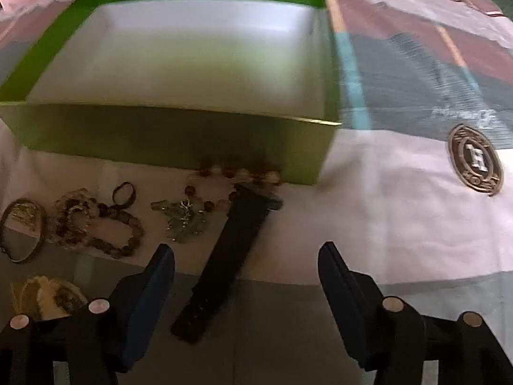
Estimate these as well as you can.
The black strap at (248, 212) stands 2.4 cm high.
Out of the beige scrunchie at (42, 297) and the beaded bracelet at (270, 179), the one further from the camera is the beaded bracelet.
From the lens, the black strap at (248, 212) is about 17.9 cm away.
